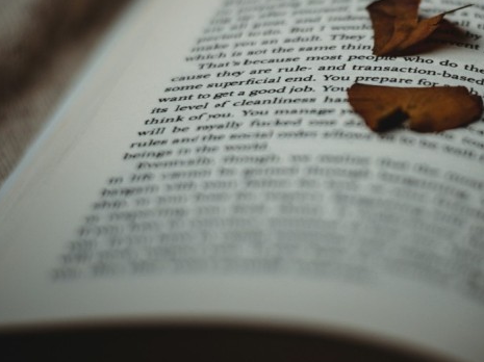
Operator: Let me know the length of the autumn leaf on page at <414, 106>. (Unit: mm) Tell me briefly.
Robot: The longest measurement of the autumn leaf on page at <414, 106> is around 28 millimetres.
